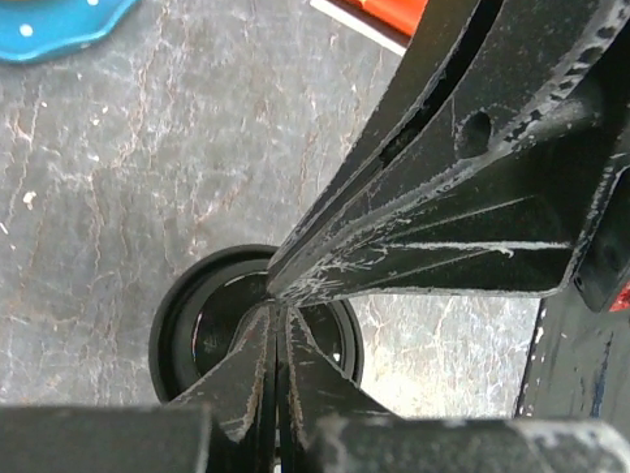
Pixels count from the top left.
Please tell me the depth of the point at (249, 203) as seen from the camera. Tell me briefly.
Estimated at 0.342 meters.
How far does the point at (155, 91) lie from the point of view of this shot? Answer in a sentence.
It's roughly 0.344 meters from the lens.
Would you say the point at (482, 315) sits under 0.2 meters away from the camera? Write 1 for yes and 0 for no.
0
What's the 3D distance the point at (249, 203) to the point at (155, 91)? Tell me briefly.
Estimated: 0.100 meters.
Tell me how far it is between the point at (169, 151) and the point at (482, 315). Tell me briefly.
Roughly 0.249 meters.
